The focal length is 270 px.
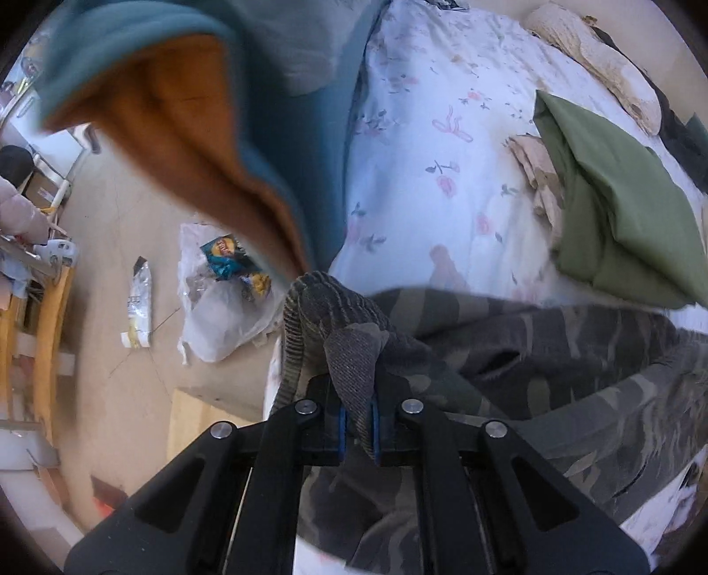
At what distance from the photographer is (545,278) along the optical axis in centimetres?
19.9

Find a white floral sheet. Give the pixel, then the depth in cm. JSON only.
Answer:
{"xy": [441, 146], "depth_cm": 21.9}

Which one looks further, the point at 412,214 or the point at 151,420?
the point at 151,420

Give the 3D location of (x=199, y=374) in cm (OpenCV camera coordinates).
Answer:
(-40.6, 22.9, 59.8)

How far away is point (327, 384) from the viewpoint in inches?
3.66

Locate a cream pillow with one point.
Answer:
[593, 58]

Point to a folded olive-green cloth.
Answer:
[619, 213]

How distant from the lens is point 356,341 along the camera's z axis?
0.318ft

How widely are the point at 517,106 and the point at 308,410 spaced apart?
41.4 centimetres

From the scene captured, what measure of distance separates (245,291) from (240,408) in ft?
0.945

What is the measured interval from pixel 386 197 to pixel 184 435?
0.612 metres

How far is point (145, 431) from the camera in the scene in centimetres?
54.8

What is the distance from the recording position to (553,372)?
166 mm

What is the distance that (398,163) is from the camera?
0.207 meters

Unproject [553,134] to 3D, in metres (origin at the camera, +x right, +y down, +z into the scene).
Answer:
(0.199, -0.152, 0.187)

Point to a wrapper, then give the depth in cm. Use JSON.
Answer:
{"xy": [139, 304], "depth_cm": 61.6}

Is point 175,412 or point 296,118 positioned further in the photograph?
point 175,412

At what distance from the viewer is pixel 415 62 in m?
0.278

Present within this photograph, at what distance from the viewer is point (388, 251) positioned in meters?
0.190

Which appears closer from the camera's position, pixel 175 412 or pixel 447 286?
pixel 447 286

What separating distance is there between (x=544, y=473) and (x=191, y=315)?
0.674m
